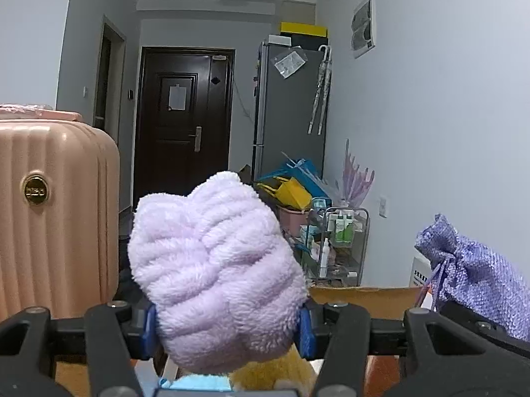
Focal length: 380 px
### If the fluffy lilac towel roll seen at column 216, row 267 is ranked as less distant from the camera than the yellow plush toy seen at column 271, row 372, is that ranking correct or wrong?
correct

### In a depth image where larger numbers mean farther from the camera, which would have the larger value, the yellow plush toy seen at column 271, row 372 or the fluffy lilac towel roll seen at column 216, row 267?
the yellow plush toy

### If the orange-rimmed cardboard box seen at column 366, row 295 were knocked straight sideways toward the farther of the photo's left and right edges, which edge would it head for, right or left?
left

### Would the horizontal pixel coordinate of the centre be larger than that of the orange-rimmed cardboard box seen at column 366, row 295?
no

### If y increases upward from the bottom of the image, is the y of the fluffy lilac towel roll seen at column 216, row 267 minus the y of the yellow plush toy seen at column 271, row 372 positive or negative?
positive

